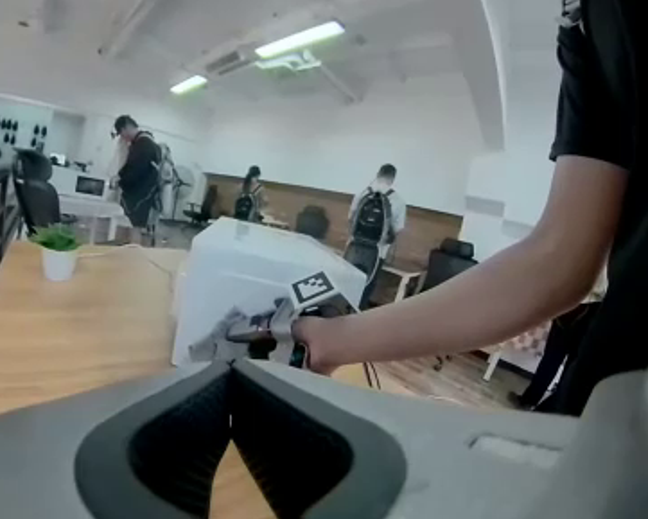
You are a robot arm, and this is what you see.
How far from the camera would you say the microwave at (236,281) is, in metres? 0.43
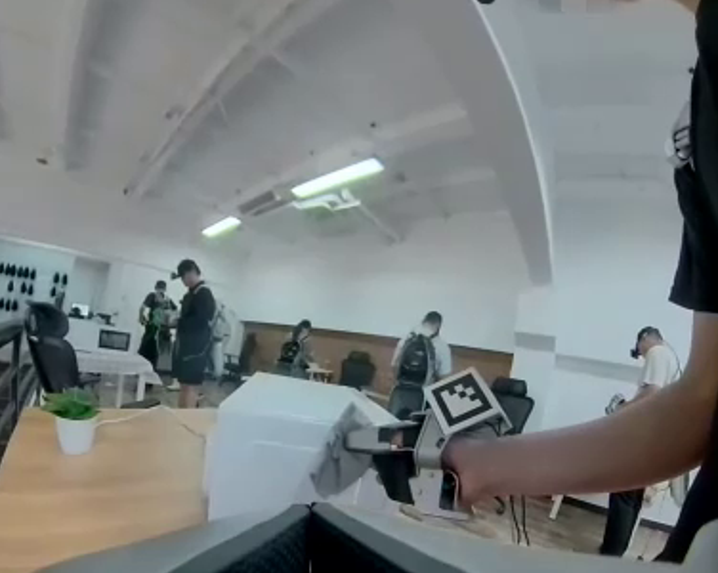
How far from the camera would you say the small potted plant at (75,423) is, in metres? 0.43
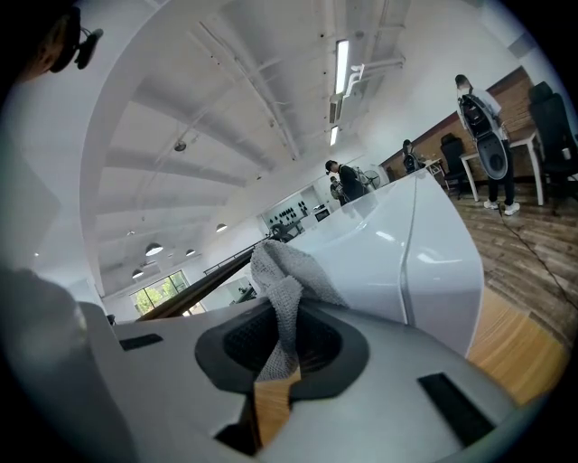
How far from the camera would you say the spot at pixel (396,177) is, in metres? 3.81
